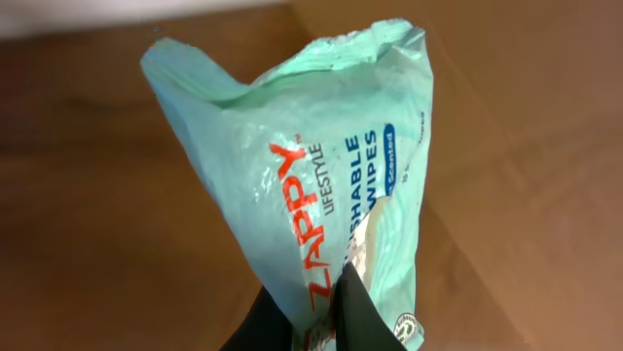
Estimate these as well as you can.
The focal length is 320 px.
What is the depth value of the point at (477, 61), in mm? 467 millimeters
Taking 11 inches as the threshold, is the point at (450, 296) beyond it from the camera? yes
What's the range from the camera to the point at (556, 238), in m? 0.511 meters
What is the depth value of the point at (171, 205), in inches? 12.1 inches
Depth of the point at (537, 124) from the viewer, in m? 0.468 meters
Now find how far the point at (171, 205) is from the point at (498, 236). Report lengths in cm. 52.6 centimeters
